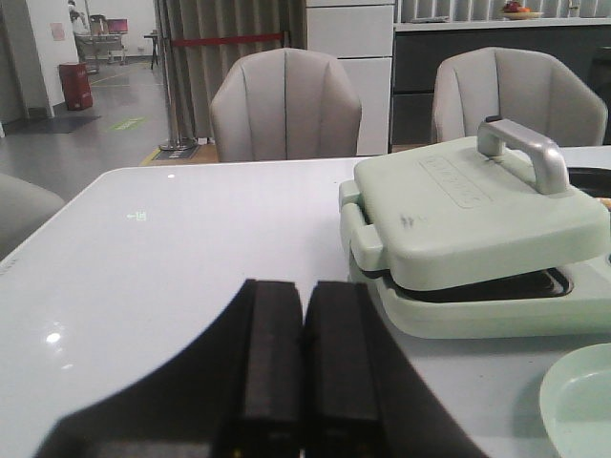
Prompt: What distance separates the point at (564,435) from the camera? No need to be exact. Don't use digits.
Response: Thirty centimetres

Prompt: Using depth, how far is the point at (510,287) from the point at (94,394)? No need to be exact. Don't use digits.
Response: Thirty-three centimetres

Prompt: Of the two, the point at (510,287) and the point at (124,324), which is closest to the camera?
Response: The point at (510,287)

